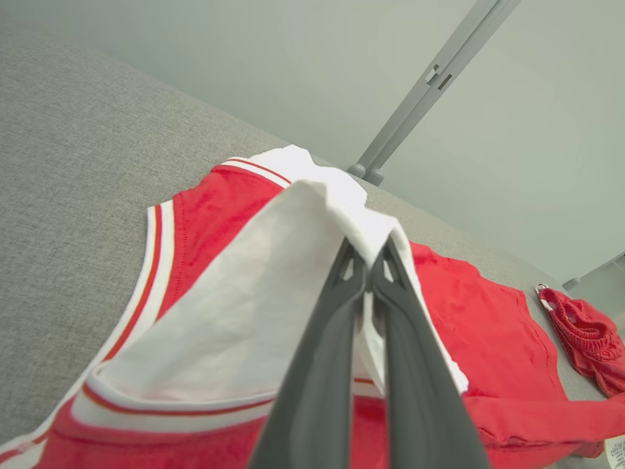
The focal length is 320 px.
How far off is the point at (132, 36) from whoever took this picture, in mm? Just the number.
541
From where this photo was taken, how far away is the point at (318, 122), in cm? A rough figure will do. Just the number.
64
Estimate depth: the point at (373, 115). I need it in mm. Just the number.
626
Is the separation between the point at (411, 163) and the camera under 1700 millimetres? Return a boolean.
true
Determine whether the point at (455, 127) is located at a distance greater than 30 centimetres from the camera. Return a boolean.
true
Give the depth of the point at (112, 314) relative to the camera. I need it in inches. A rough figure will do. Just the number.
7
